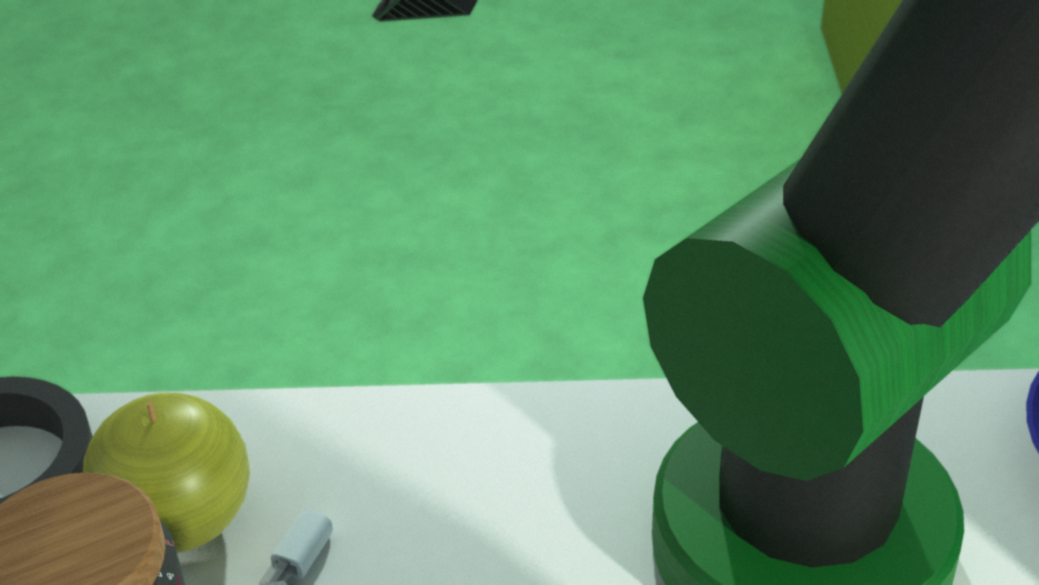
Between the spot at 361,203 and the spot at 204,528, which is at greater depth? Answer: The spot at 361,203 is the farther one.
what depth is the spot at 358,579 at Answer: Roughly 70.9 cm from the viewpoint.
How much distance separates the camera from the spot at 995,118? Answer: 47.0 cm or so.
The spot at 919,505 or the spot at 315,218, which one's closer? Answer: That would be the spot at 919,505.
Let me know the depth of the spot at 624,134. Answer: It's 247.7 cm away.
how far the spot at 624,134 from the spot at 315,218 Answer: roughly 52.8 cm
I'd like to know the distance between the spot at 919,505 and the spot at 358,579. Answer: Just about 26.0 cm.
